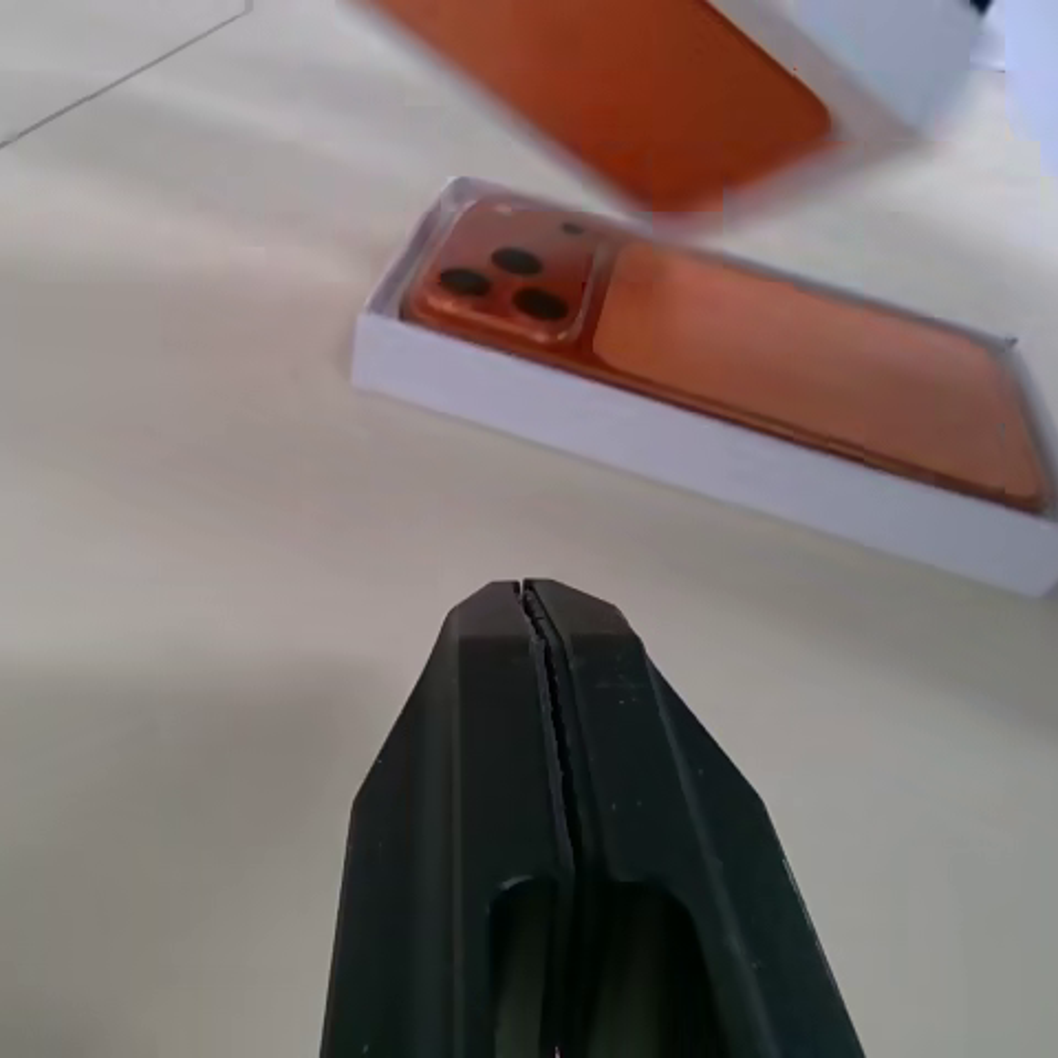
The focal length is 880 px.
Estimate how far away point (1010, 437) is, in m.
0.202
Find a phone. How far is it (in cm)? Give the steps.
Pixel: (552, 287)
Endpoints: (430, 247), (1032, 434)
Size in the image = sqrt((1032 - 430)^2 + (434 - 247)^2) = 630 px
Actual size: about 15.1 cm
Depth = focal length * actual size / size in the image = 880 * 15.1 / 630 = 21.1 cm
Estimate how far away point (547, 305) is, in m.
0.202
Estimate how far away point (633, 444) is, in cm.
19.2
